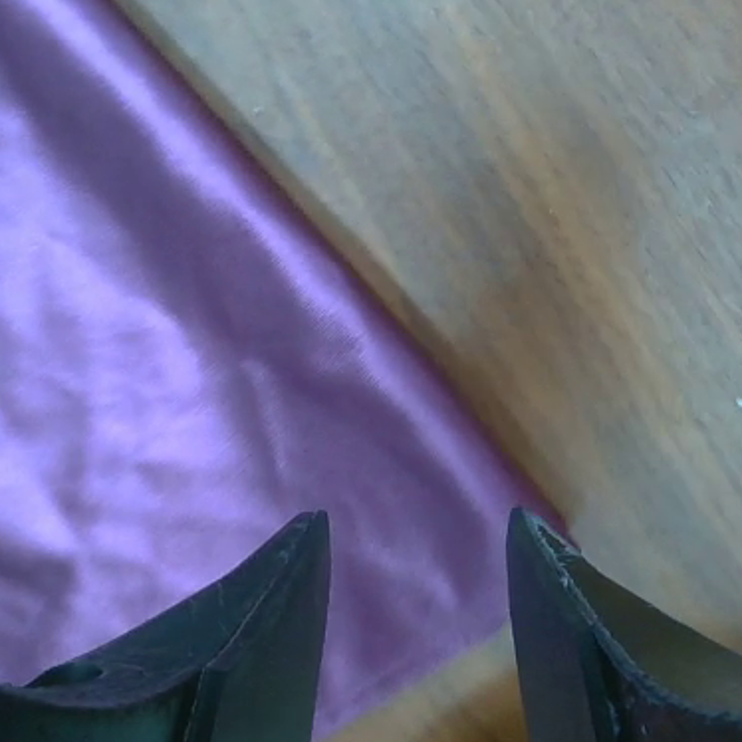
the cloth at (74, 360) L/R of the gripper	Left
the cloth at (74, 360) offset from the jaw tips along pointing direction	6.6 centimetres
